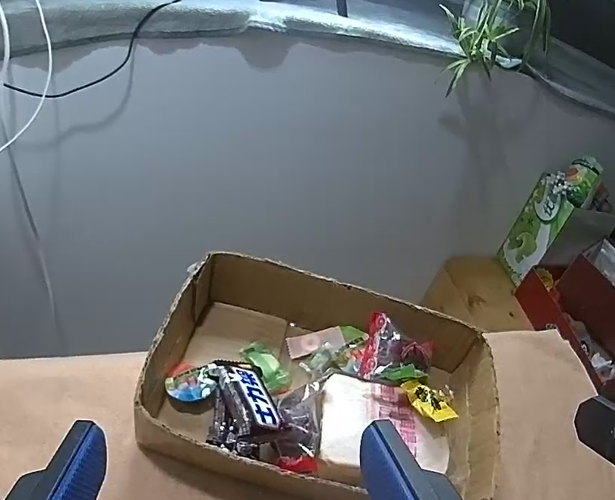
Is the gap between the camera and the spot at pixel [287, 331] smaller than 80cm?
yes
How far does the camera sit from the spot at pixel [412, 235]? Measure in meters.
approx. 0.92m
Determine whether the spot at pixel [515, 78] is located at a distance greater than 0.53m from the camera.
yes
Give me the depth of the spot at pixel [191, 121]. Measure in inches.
approx. 26in
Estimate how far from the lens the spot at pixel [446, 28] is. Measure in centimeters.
approx. 80cm
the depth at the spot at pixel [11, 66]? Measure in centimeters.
approx. 50cm
